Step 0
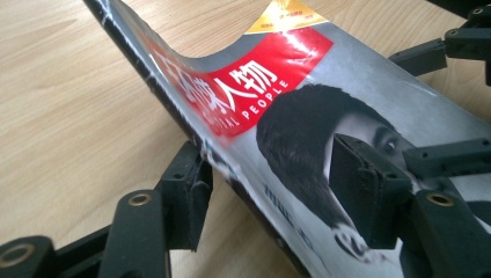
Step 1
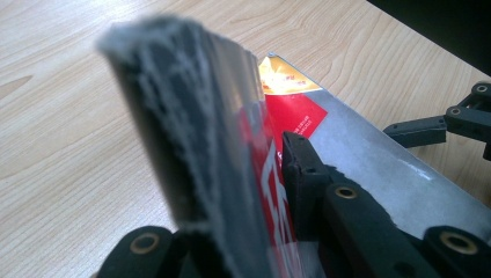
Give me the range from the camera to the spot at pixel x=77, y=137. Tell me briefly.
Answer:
Around 15.5 cm.
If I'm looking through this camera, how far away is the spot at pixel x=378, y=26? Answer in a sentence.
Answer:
It's roughly 27.9 cm from the lens.
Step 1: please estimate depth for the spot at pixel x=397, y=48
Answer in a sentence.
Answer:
That's 26.7 cm.
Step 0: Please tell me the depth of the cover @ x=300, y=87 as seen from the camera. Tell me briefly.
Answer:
Depth: 18.9 cm.
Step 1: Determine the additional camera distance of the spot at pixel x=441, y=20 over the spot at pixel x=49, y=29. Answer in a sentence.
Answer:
The spot at pixel x=441, y=20 sits 11.2 cm further back.
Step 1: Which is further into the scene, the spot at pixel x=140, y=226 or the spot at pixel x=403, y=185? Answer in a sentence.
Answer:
That's the spot at pixel x=403, y=185.
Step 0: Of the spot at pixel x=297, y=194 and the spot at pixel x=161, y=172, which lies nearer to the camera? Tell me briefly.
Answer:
the spot at pixel x=297, y=194
